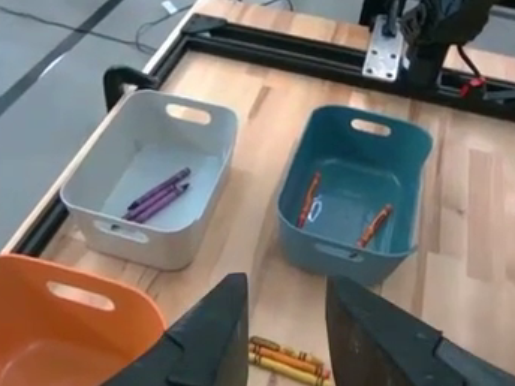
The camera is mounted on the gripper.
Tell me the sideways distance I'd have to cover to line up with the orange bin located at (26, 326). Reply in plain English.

I need to move sideways to line up with the orange bin located at (26, 326), and the move is 0.208 m left.

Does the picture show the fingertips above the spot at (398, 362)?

Yes.

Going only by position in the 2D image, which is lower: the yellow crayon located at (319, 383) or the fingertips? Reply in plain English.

In the 2D image, the yellow crayon located at (319, 383) appears lower than the fingertips.

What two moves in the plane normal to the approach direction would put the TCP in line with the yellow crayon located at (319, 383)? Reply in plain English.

Relative to where the gripper currently aims, the yellow crayon located at (319, 383) lies 0.056 m right and 0.243 m down.

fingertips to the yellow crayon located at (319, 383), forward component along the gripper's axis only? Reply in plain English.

The along-axis distance from the fingertips to the yellow crayon located at (319, 383) works out to 0.265 m.

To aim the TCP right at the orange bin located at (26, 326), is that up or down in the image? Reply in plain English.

To aim directly at the orange bin located at (26, 326), the end effector must shift, in its own camera frame, down.

